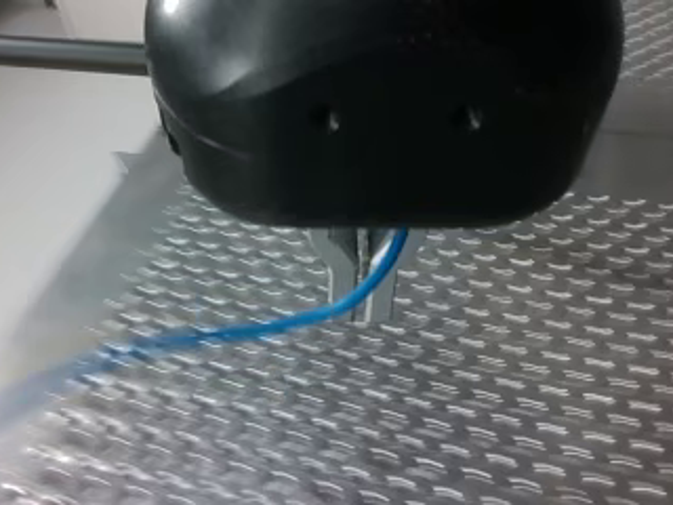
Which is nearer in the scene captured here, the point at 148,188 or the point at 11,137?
the point at 148,188

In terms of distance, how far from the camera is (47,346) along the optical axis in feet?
1.092

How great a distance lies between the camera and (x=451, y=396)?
0.993ft

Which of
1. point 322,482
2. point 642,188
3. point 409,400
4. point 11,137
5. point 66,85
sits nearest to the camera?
point 322,482

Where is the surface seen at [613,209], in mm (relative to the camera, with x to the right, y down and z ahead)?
(162, -25, 383)

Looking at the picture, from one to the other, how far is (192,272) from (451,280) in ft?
0.480

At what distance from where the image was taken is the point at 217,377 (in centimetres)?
31.5

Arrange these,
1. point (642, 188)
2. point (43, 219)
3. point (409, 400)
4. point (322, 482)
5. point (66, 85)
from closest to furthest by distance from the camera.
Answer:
point (322, 482) → point (409, 400) → point (642, 188) → point (43, 219) → point (66, 85)

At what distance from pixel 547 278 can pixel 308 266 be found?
0.131m

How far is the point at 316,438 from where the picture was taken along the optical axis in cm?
29.0

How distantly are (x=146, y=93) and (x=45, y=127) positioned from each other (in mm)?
281

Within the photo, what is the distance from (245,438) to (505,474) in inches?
4.56

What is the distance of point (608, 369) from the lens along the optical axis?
310 millimetres

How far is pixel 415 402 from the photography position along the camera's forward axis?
301mm

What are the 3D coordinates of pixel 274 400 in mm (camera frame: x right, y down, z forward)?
(-30, 71, 305)

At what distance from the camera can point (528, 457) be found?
11.05 inches

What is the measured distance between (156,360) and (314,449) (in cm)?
9.6

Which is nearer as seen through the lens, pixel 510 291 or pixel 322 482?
pixel 322 482

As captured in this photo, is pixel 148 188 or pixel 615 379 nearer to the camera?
pixel 615 379

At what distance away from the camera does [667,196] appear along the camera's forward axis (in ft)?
1.274

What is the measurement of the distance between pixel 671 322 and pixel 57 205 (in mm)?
1411

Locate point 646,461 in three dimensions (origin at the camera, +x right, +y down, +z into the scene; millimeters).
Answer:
(132, 89, 277)

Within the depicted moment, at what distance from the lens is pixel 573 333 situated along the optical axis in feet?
1.064
